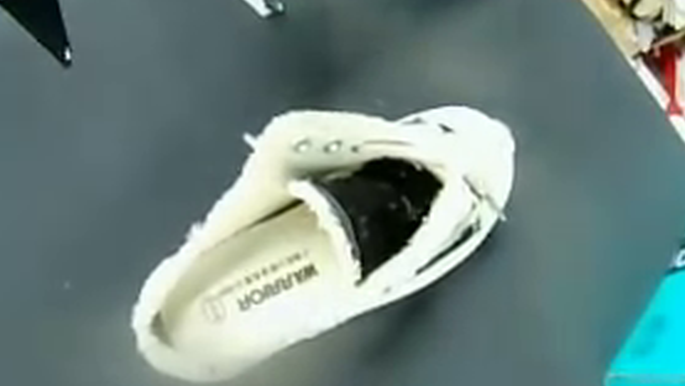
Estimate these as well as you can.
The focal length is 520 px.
distance from camera to the shoe located at (349, 211) (centimetres)? Roughly is fine.
=> 25 centimetres.
Set the gripper width for the shoe located at (349, 211): how wide is it (centimetres)? Roughly is fine.
=> 10 centimetres.
